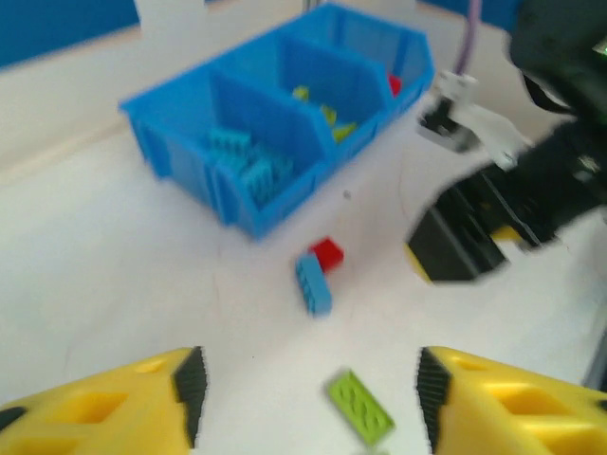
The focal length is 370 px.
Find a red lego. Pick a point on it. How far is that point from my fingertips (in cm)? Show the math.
Where the fingertips would meet: at (310, 365), depth ≈ 9.4 cm
Red lego: at (329, 255), depth ≈ 44.2 cm
Forward = object depth - fingertip depth = 44.2 - 9.4 = 34.8 cm
Right of the fingertips ≈ 2.9 cm
Down from the fingertips ≈ -0.1 cm
Total distance = √(forward² + right² + down²) = √(34.8² + 2.9² + (-0.1)²) = 34.9 cm
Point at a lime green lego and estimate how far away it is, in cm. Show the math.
Pixel: (363, 412)
Edge pixels: (346, 419), (372, 397)
Size in the image = √((372 - 346)² + (419 - 397)²) = 34 px
Actual size ≈ 3.3 cm
Depth = focal length · actual size / size in the image = 370 · 3.3 / 34 = 35.9 cm
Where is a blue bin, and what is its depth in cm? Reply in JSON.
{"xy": [338, 51], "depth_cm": 57.0}
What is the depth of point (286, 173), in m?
0.537
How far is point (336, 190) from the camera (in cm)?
54.0
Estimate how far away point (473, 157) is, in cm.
59.6
